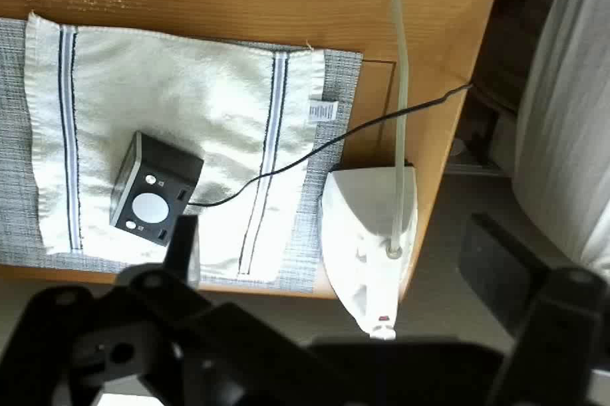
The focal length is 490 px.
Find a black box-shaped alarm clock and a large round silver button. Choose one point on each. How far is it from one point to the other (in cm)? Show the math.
Black box-shaped alarm clock: at (159, 171), depth ≈ 50.5 cm
Large round silver button: at (150, 207), depth ≈ 52.3 cm
Difference across the image ≈ 4.1 cm
Depth difference = 52.3 - 50.5 = 1.8 cm
Distance = sqrt(difference across the image^2 + depth difference^2) = sqrt(4.1^2 + 1.8^2) = 4.5 cm
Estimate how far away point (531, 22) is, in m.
0.900
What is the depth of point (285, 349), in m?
0.085
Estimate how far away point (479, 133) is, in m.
1.072
